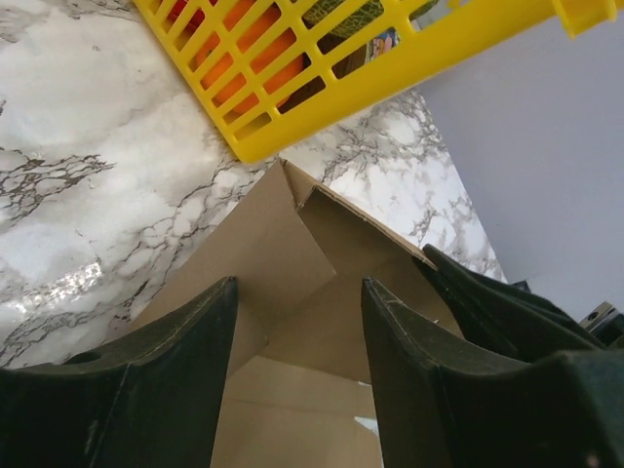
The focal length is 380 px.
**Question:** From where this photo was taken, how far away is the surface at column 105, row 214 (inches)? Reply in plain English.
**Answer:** From the lens, the surface at column 105, row 214 is about 8.6 in away.

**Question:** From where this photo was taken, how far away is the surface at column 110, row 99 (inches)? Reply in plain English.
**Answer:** From the lens, the surface at column 110, row 99 is about 9.5 in away.

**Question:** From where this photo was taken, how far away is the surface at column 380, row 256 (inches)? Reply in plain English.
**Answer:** From the lens, the surface at column 380, row 256 is about 8.6 in away.

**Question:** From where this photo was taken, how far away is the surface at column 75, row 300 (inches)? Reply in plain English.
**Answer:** From the lens, the surface at column 75, row 300 is about 7.7 in away.

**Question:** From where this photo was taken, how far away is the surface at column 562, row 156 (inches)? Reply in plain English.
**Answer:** From the lens, the surface at column 562, row 156 is about 23.9 in away.

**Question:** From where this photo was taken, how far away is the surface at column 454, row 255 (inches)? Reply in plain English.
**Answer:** From the lens, the surface at column 454, row 255 is about 21.6 in away.

